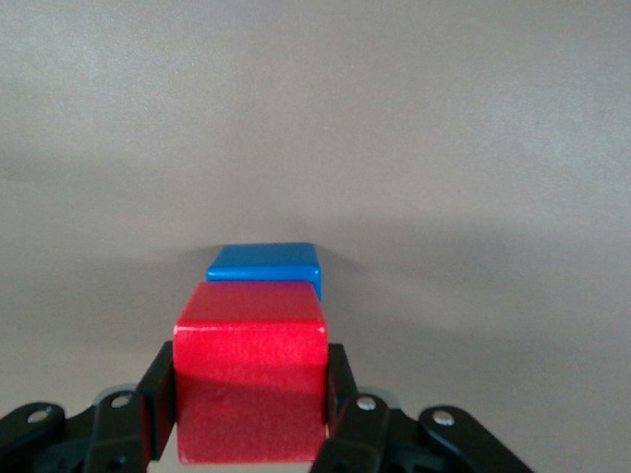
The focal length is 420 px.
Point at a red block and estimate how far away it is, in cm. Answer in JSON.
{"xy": [251, 387], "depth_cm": 13.7}
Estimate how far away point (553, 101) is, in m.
0.216
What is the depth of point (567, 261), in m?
0.228
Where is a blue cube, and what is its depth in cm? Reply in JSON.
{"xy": [263, 264], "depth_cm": 18.8}
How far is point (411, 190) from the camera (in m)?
0.223
